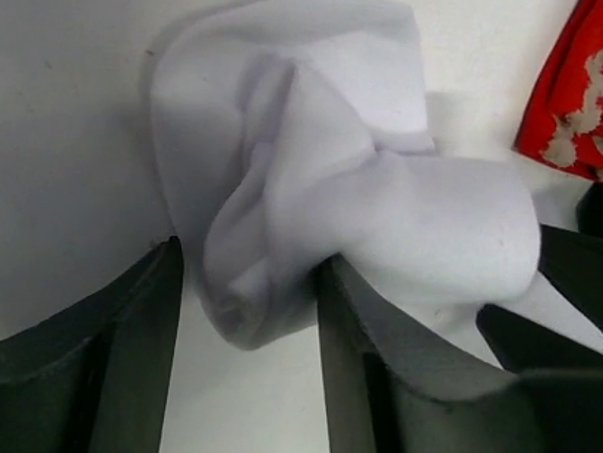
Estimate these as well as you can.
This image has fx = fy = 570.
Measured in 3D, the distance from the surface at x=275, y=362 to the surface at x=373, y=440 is 5.6 inches.
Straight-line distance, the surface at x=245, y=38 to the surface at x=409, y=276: 2.9 inches.
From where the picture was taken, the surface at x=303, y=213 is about 5.2 inches away.
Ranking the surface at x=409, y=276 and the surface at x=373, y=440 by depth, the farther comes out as the surface at x=409, y=276.
